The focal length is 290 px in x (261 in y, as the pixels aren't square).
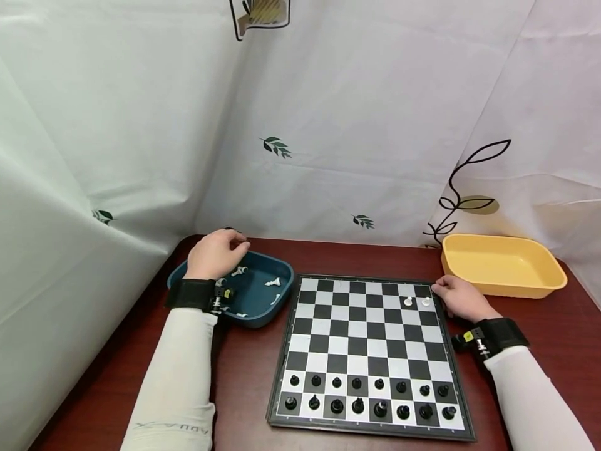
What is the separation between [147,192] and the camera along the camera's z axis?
1.831 feet

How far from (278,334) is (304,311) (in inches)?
2.75

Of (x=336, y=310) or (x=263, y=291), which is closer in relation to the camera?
(x=336, y=310)

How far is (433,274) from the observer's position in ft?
2.12

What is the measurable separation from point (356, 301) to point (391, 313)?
0.07m

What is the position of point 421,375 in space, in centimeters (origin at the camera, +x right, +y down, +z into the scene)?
(20.5, 28.2, 47.1)

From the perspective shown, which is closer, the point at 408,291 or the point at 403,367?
the point at 403,367

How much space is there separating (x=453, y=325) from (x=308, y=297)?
0.973ft

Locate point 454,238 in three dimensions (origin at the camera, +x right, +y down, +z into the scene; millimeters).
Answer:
(366, 35, 653)

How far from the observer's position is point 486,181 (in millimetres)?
561

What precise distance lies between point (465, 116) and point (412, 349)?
1.530ft

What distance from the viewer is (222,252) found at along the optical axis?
0.54 metres

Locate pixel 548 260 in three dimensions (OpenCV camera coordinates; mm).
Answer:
(550, 88, 589)

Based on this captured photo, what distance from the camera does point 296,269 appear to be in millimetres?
690

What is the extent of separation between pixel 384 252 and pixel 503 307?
0.30 metres

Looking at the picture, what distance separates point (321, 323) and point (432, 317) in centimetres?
22.1

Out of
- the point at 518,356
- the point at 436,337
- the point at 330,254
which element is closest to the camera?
the point at 518,356

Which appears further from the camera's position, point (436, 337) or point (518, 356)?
point (436, 337)

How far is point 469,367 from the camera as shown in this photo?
1.599 feet

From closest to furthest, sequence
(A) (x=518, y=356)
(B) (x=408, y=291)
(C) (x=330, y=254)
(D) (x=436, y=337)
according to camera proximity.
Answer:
(A) (x=518, y=356), (D) (x=436, y=337), (B) (x=408, y=291), (C) (x=330, y=254)

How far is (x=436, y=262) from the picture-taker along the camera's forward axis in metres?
0.70

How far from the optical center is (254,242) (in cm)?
83.0

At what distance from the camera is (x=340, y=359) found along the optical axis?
1.661 feet
